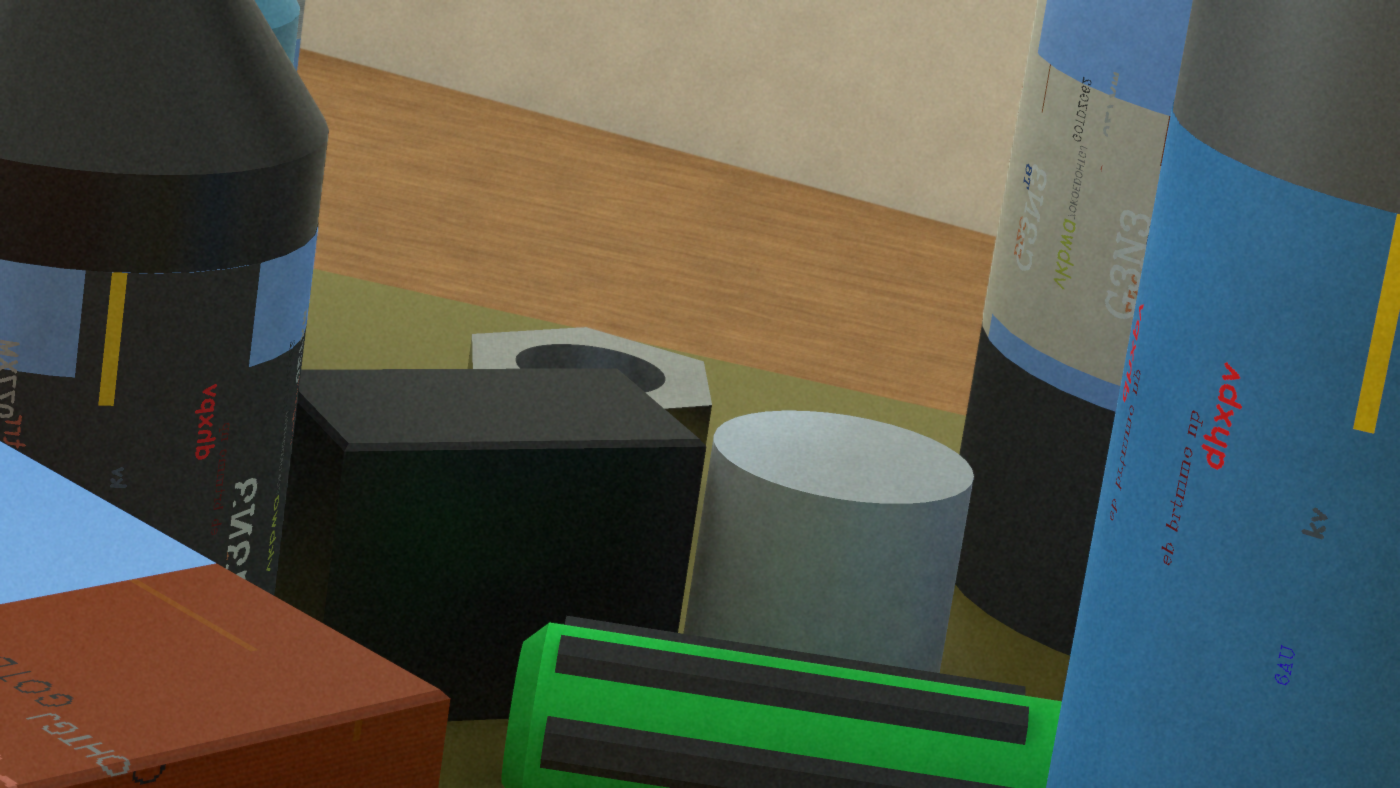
(1) Is the cylinder seen at (830, 538) located more distant from the camera compared to the surface at (461, 228)? Answer in JSON.
Solution: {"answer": false}
(2) The surface at (454, 181) closer than 2 m to the lens? Answer in JSON.
Solution: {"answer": false}
(3) Tell me which of the surface at (325, 89) and the block seen at (483, 515) sits nearer to the lens. Answer in JSON.
Solution: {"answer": "block seen at (483, 515)"}
(4) which one is more distant the surface at (258, 0) or the surface at (326, 217)
Answer in JSON.
Solution: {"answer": "surface at (326, 217)"}
(5) As seen in the photo, which lies farther from the camera: the surface at (257, 715) or the surface at (948, 302)? Answer in JSON.
Solution: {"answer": "surface at (948, 302)"}
